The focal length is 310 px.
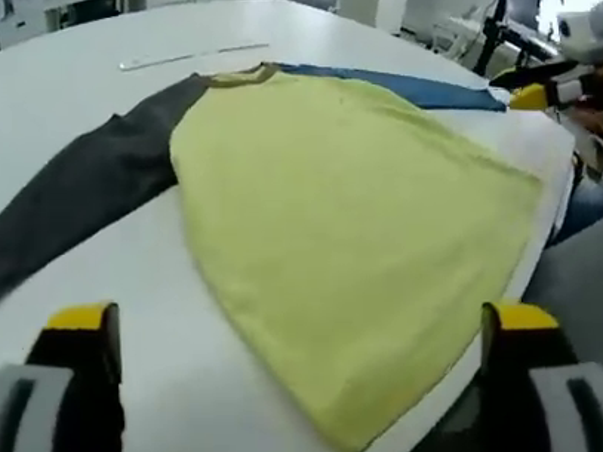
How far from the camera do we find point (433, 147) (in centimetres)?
33.9

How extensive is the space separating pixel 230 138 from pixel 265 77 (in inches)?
6.55

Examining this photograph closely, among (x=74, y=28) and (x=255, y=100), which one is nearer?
(x=255, y=100)

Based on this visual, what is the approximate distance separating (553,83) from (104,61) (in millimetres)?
701

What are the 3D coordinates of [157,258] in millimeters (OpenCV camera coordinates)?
(-99, 25, 201)

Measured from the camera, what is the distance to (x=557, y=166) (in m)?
0.374

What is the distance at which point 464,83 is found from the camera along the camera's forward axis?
557mm

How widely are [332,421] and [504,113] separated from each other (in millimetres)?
591

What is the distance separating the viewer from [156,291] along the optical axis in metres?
0.184

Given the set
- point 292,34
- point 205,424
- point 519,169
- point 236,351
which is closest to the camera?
point 205,424

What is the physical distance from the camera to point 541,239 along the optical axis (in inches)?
10.11

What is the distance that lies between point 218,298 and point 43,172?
0.221 m

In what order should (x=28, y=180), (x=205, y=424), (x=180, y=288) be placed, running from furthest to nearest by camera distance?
(x=28, y=180)
(x=180, y=288)
(x=205, y=424)

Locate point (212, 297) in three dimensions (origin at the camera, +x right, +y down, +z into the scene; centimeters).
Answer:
(-5.5, 4.6, 18.9)

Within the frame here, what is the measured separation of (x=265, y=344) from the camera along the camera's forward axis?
172 millimetres

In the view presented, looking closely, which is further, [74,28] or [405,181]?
[74,28]

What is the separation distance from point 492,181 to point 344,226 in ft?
0.668

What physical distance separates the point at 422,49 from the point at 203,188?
30.09 inches

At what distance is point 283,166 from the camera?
28.0 centimetres

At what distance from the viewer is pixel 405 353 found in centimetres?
17.6

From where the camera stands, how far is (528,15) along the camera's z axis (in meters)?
0.619

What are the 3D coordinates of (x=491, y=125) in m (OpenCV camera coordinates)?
(0.314, -0.153, 0.427)

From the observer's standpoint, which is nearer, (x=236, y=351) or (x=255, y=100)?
(x=236, y=351)
